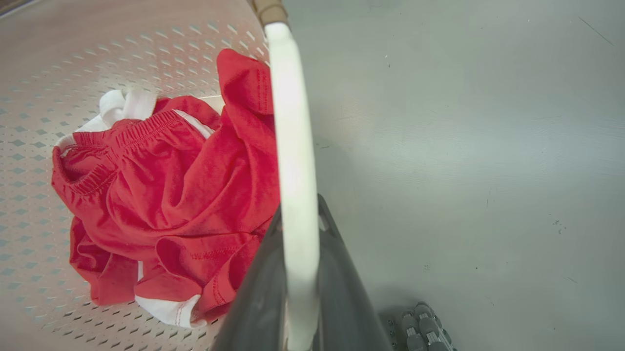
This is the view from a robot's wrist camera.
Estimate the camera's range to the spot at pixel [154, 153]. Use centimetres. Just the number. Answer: 19.5
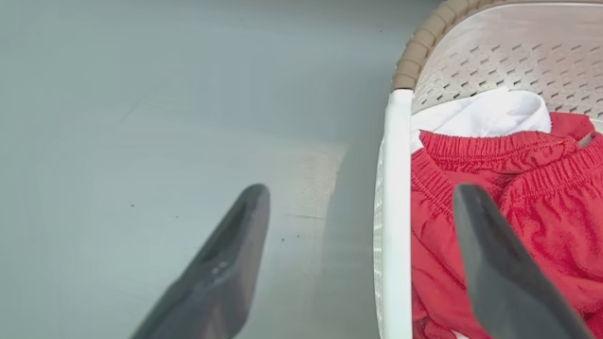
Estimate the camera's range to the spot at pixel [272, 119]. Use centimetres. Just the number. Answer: 32.8
